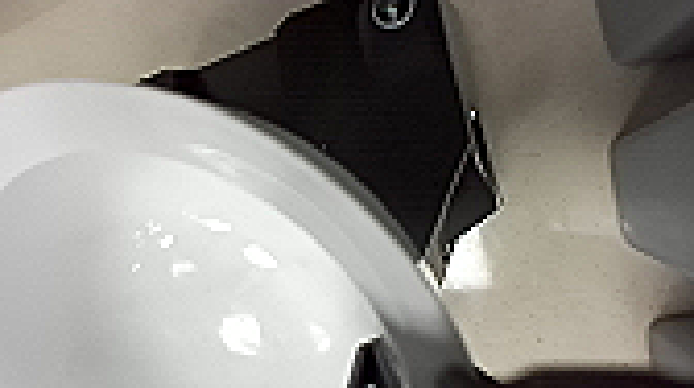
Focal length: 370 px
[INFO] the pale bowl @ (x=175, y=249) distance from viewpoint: 16 centimeters
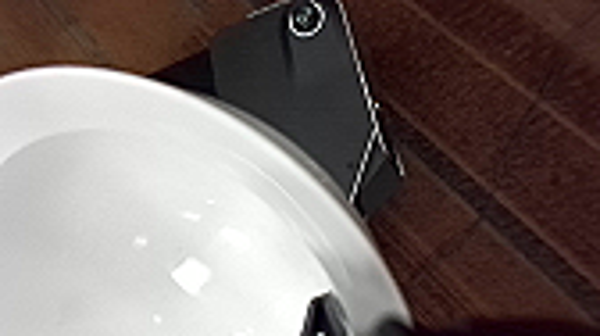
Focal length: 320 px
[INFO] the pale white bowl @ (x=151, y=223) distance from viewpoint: 16 centimeters
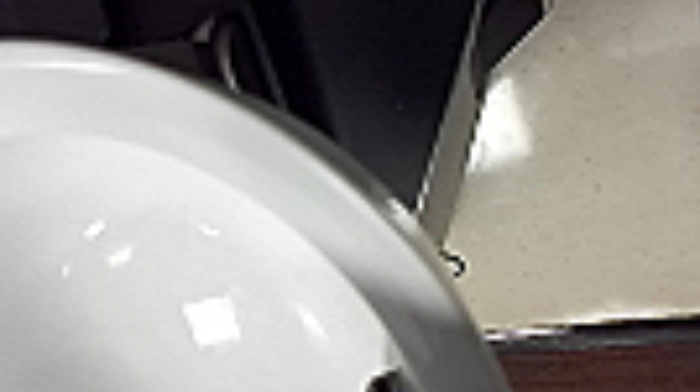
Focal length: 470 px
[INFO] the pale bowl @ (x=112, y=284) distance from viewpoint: 15 centimeters
